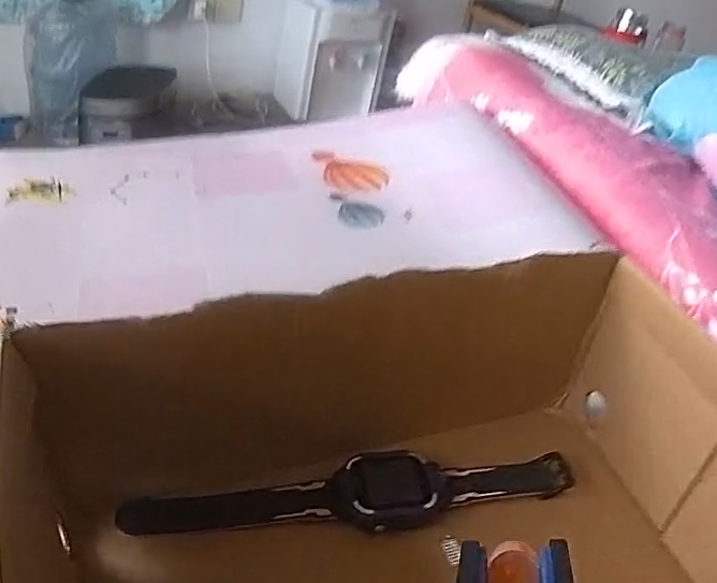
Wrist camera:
farther from camera (the surface at x=96, y=305 vs the surface at x=298, y=3) - the surface at x=298, y=3
distance camera to the surface at x=318, y=391 - 30.4cm
the surface at x=103, y=330-to-surface at x=214, y=391 depth gap - 3.9cm
3D distance between the surface at x=103, y=330 and the surface at x=362, y=14 - 175.5cm
point-to-point distance the surface at x=318, y=391–the surface at x=214, y=391 - 5.1cm
range to the surface at x=362, y=14 - 179.7cm
dist the surface at x=96, y=305 to the surface at x=691, y=231 - 49.0cm
depth to the surface at x=691, y=231 - 53.8cm
